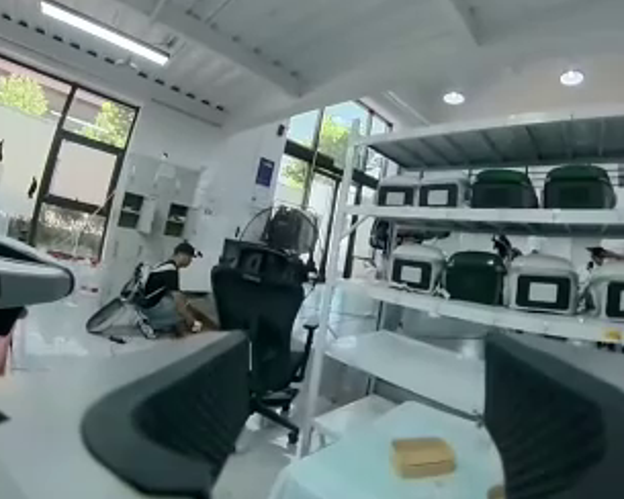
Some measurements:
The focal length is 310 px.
[request] How far is pixel (185,209) from me, looking through this camera?
A: 23.8 feet B: 13.3 feet C: 7.4 feet D: 42.7 feet
[reply] B
[request] So how far away from us is pixel (395,43) in this picture?
A: 6.7 feet B: 4.2 feet C: 10.6 feet
[reply] A
[request] Please tell me the depth of pixel (543,86) as seen from the camera.
A: 20.4 feet B: 8.9 feet C: 5.9 feet D: 13.5 feet
[reply] D
[request] Okay, pixel (397,354) versus pixel (379,60): which one's closer to the camera?
A: pixel (379,60) B: pixel (397,354)
[reply] B
[request] I'd like the distance from the camera to pixel (238,127).
A: 13.6 feet B: 4.6 feet C: 2.7 feet D: 7.9 feet
[reply] A
[request] Compute the depth of pixel (91,283) in camera coordinates.
A: 7.5 feet B: 11.0 feet C: 16.2 feet D: 5.1 feet
[reply] B
